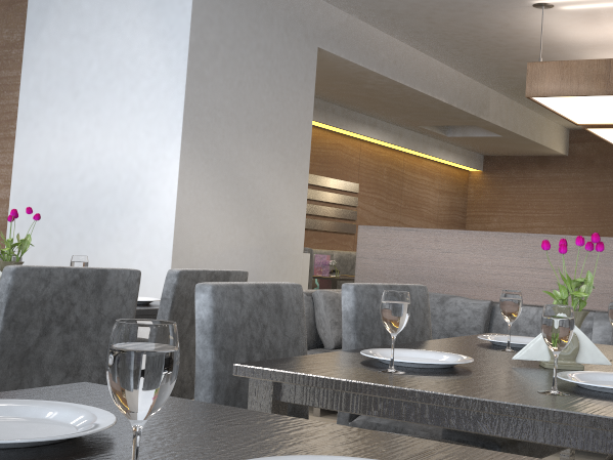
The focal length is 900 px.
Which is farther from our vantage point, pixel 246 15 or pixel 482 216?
pixel 482 216

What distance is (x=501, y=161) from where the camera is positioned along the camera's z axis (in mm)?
11148

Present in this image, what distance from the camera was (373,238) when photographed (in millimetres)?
5403

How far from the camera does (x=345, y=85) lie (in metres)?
7.26

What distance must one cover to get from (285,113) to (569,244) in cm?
198

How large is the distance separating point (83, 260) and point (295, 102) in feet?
10.2

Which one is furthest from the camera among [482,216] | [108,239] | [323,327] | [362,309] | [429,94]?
[482,216]

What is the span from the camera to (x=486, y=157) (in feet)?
36.9

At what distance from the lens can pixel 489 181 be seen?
11.2 m

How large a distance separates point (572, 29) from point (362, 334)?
4573mm

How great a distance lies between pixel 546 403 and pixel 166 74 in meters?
3.99

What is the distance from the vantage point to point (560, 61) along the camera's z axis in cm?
551

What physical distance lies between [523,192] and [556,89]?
5.58m

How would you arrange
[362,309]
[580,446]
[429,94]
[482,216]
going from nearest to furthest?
[580,446] → [362,309] → [429,94] → [482,216]

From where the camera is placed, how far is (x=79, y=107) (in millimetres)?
5322

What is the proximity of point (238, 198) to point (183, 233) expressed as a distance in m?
0.51

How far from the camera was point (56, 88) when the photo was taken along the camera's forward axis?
5.44 meters

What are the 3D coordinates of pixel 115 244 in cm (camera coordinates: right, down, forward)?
(-104, 8, 510)

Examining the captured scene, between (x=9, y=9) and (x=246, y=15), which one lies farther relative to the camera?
(x=9, y=9)

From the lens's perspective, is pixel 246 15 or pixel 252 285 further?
pixel 246 15

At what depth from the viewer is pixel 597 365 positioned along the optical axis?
1859 mm

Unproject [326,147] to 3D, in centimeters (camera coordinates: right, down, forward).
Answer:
(20, -78, 852)

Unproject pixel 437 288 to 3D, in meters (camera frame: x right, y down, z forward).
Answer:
(0.75, 0.33, 5.15)
